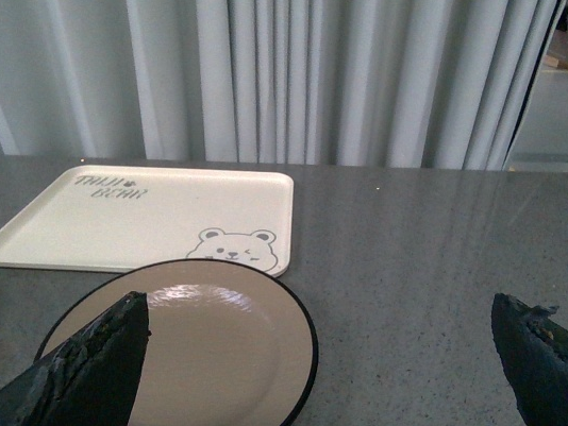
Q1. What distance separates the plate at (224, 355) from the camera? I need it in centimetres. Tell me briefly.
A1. From where the picture was taken, the plate at (224, 355) is about 37.0cm away.

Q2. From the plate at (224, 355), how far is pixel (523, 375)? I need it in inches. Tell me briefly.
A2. The 3D distance between the plate at (224, 355) and pixel (523, 375) comes to 12.3in.

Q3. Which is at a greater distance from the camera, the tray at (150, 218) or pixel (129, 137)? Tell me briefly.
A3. Between the tray at (150, 218) and pixel (129, 137), the more distant from the lens is pixel (129, 137).

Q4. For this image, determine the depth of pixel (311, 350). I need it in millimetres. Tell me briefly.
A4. The distance from the camera to pixel (311, 350) is 345mm.

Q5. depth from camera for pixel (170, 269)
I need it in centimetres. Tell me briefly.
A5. From the viewpoint of this photo, pixel (170, 269) is 43.0cm away.

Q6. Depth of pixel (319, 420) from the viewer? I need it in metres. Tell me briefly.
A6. Pixel (319, 420) is at a depth of 0.330m.

